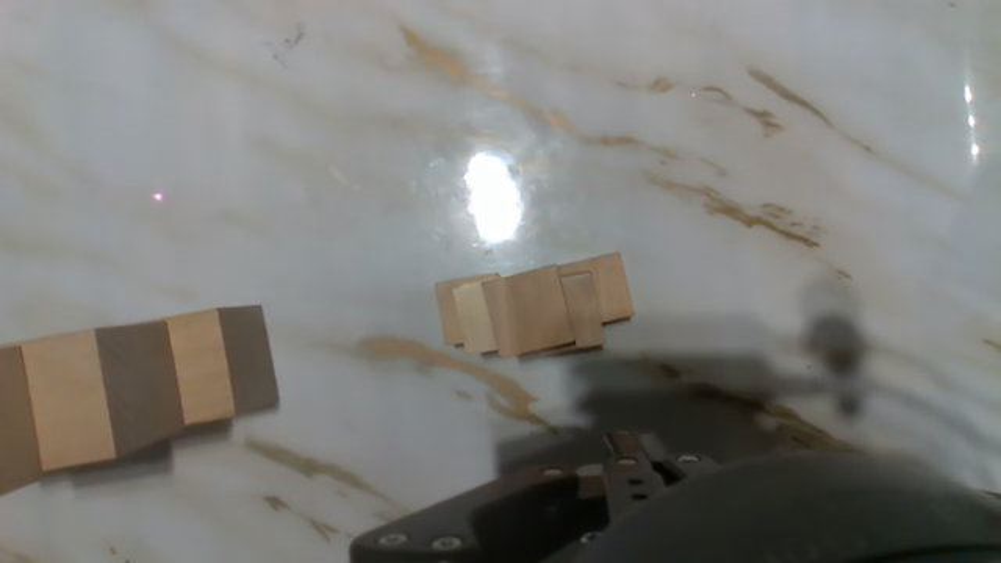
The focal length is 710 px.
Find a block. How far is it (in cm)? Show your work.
Location: (221, 346)
Edges: (214, 310), (232, 417)
Apparent size = √((232 - 214)² + (417 - 310)²) = 109 px
True size ≈ 4.7 cm
Depth = focal length · true size / apparent size = 710 · 4.7 / 109 = 30.6 cm
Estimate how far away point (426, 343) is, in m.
0.355
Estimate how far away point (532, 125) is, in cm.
35.1
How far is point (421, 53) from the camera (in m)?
0.352
